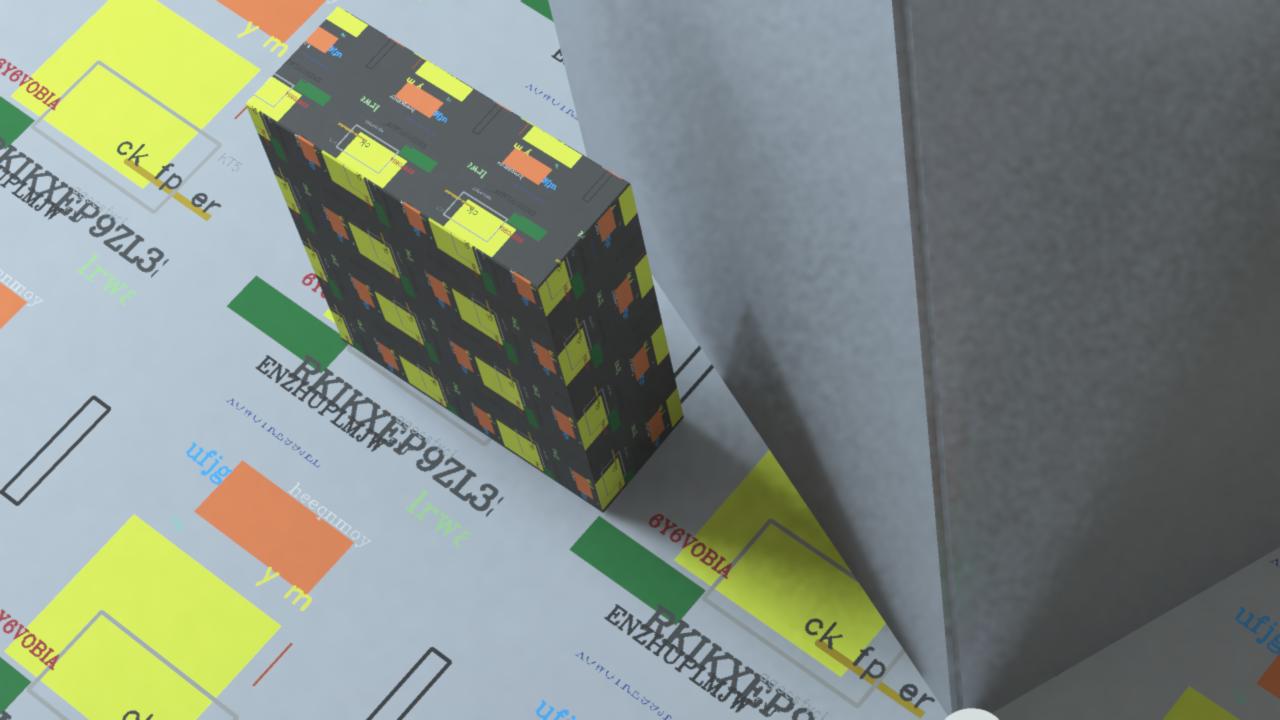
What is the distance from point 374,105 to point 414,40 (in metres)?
0.293

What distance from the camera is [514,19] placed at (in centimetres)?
168.9

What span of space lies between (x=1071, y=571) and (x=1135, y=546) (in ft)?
0.117

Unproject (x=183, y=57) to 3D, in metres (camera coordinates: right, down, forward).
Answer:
(-0.250, -0.165, 1.703)

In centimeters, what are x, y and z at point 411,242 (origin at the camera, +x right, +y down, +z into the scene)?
(-10.3, -5.3, 140.9)

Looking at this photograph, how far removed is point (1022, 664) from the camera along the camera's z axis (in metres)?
1.431

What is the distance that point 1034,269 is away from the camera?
113.5 centimetres

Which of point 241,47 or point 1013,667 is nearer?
point 1013,667

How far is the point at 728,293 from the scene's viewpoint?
143.6 cm

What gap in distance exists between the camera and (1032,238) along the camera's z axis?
1115 mm

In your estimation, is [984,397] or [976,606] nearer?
[984,397]

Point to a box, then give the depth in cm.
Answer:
[473, 255], 136.7 cm

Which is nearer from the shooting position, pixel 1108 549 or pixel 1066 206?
pixel 1066 206

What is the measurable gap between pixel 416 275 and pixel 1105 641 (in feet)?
1.198

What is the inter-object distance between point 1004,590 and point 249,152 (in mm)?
527

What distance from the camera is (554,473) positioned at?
153.7 cm

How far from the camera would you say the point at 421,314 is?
4.859ft

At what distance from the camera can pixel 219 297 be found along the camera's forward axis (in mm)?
1624
